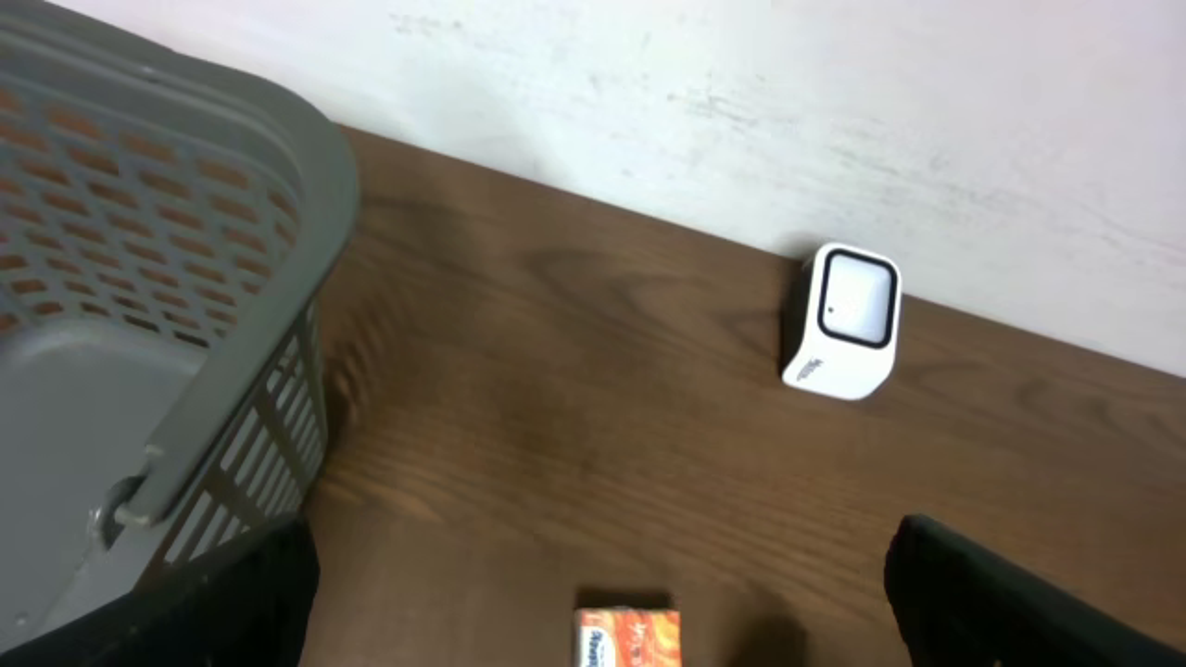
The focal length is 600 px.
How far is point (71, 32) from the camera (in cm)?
24.8
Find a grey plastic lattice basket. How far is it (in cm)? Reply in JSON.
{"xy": [162, 475], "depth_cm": 18.1}
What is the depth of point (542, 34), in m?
0.494
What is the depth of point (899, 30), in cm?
43.7
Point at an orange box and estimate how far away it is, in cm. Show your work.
Position in the image: (627, 638)
Edge pixels: (579, 637), (679, 637)
Apparent span = 679 - 579 = 100 px
Real span: about 7.0 cm
Depth = focal length * real span / apparent span = 600 * 7.0 / 100 = 42.0 cm
